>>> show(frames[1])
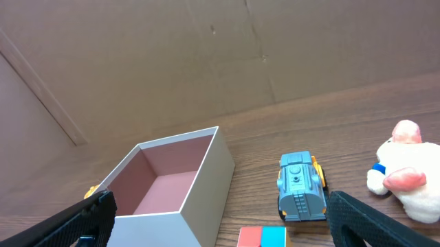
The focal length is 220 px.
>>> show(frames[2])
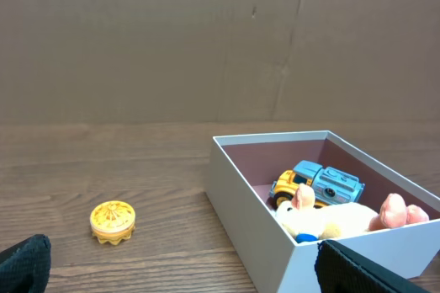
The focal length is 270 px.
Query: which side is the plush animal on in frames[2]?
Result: right
